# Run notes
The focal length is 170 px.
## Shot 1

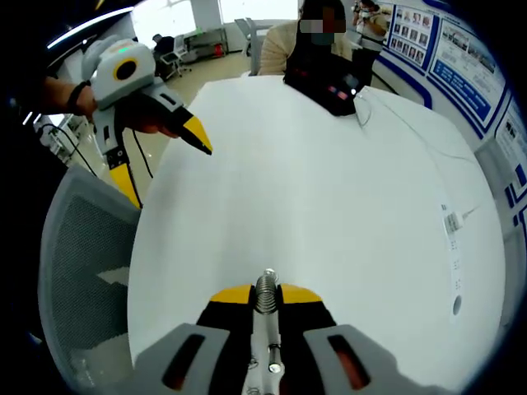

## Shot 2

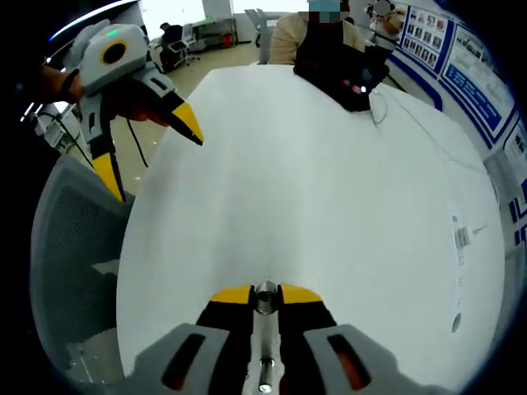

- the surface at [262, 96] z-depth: 315 millimetres
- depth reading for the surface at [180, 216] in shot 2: 209 millimetres
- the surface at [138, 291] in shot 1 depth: 184 millimetres
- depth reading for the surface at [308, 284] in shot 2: 172 millimetres
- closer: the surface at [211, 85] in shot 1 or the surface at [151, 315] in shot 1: the surface at [151, 315] in shot 1
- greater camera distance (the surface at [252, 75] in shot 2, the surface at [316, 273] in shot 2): the surface at [252, 75] in shot 2
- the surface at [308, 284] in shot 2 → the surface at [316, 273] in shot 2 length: 16 millimetres
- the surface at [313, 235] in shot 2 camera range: 194 millimetres
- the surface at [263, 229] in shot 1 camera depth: 225 millimetres
